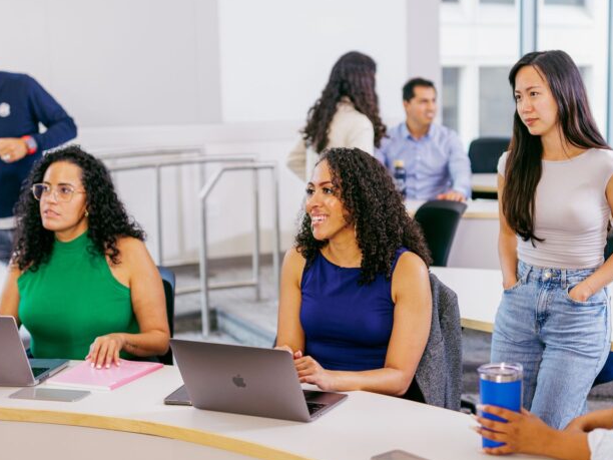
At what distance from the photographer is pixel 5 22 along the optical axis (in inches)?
249

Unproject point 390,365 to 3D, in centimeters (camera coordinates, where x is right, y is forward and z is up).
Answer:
(20, 241, -32)

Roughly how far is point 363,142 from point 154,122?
110 inches

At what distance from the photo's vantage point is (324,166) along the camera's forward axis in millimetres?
2559

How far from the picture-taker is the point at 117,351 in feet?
8.21

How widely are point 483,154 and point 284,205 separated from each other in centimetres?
153

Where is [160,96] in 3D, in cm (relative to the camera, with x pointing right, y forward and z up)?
(-96, 687, 88)

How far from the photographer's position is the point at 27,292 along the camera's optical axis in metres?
2.85

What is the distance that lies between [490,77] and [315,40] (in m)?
1.95

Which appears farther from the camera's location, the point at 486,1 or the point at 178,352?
the point at 486,1

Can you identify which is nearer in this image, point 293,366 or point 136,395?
point 293,366

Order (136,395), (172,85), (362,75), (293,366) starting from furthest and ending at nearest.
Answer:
(172,85), (362,75), (136,395), (293,366)

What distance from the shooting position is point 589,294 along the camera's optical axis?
99.1 inches

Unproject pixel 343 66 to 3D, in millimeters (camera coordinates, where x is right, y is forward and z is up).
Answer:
(162, 4545, 718)

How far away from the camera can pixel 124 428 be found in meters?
2.11

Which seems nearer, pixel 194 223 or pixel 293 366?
pixel 293 366

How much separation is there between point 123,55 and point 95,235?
4.07 m

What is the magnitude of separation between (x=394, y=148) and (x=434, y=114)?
0.26 metres

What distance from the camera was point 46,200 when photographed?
2818mm

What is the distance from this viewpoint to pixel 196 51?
22.8 ft

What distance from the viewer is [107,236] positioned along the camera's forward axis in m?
2.85

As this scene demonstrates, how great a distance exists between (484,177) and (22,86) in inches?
119

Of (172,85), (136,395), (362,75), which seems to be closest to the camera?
(136,395)
